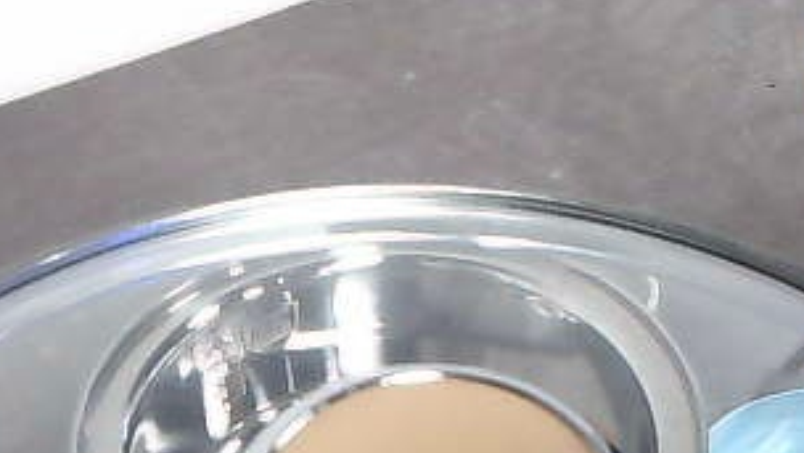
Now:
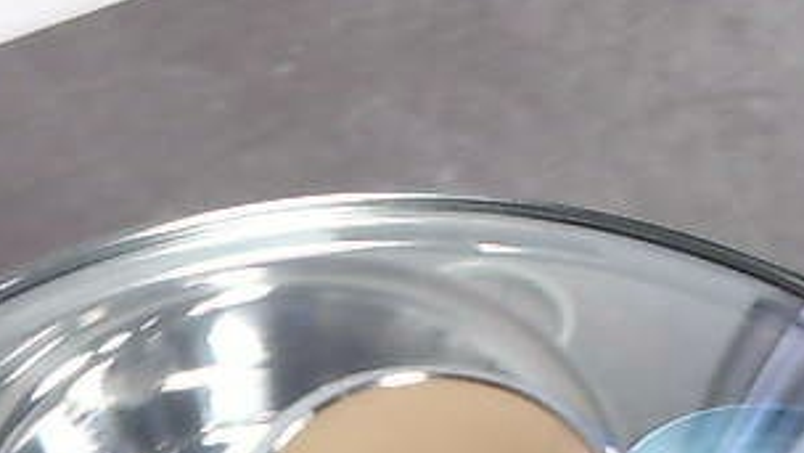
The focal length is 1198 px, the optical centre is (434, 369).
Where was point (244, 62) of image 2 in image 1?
[376, 69]
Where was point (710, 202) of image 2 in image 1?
out of view
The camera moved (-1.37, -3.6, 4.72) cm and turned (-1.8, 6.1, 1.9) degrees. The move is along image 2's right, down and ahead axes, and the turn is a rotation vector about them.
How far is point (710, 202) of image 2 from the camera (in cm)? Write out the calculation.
In image 1: out of view, so can't triangulate
Depth ≈ 72.6 cm
